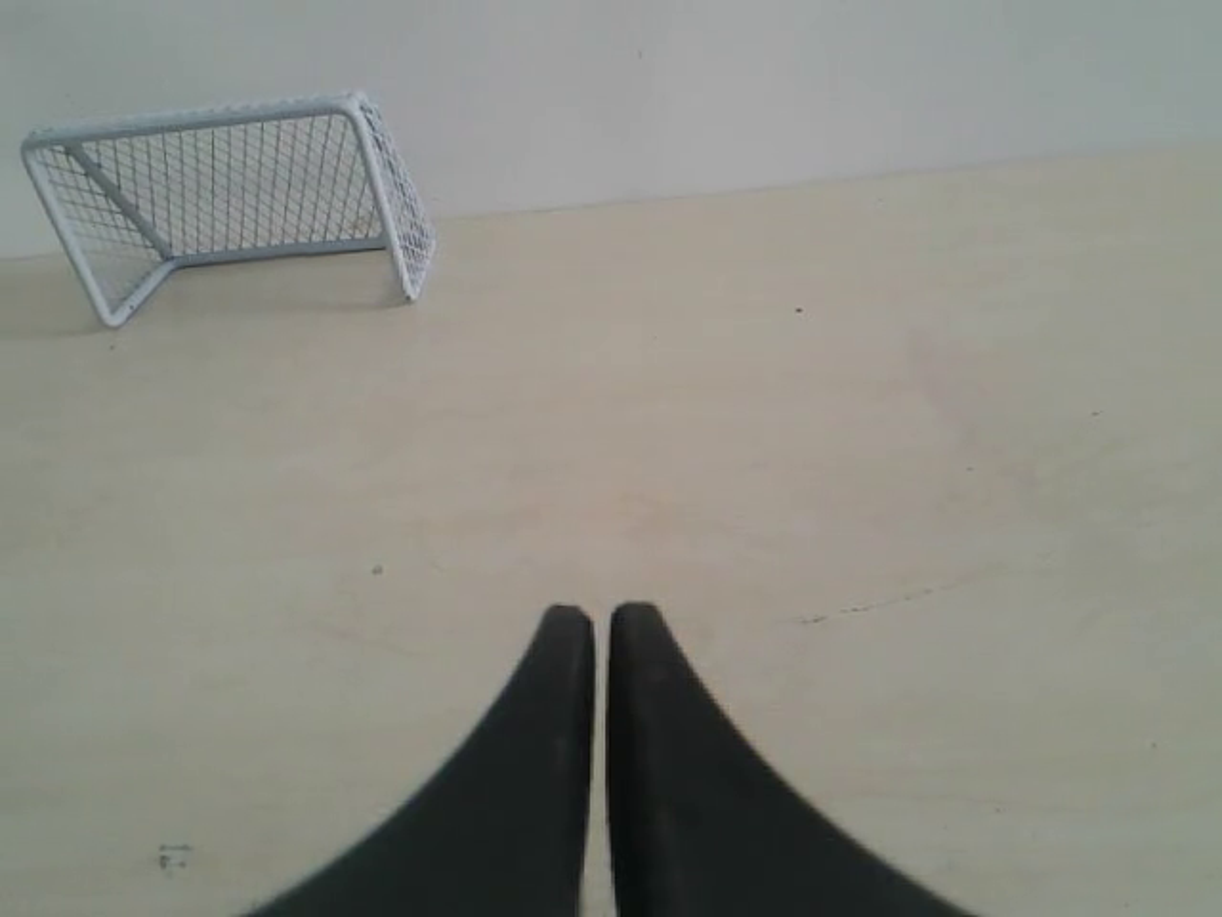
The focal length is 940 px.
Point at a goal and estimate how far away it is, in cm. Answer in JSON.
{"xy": [231, 191], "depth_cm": 67.1}
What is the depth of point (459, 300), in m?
0.598
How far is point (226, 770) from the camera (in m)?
0.325
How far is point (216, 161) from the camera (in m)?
0.658
